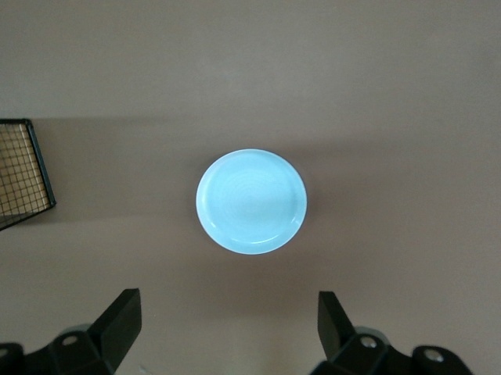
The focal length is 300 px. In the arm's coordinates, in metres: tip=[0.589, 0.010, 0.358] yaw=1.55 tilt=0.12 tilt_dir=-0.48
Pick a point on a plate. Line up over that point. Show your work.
Plate: pixel (251, 193)
Where the gripper would land: (255, 176)
Error right in the image ≈ -0.006 m
Error up in the image ≈ -0.029 m
Image right, in the arm's axes = (cos(yaw), sin(yaw)) = (cos(1.55), sin(1.55)) = (0.021, 1.000)
Image up, in the arm's axes = (-sin(yaw), cos(yaw)) = (-1.000, 0.021)
Move = error right × image right + error up × image up = -0.006 × (0.021, 1.000) + (-0.029) × (-1.000, 0.021) = (0.029, -0.007) m
Target = tip + move = (0.589, 0.010) + (0.029, -0.007) = (0.618, 0.003) m
Distance to move = √(0.029² + (-0.007)²) = 0.030 m
Lined up before moving (within 0.02 m)? 0.030 ≥ 0.02, so no
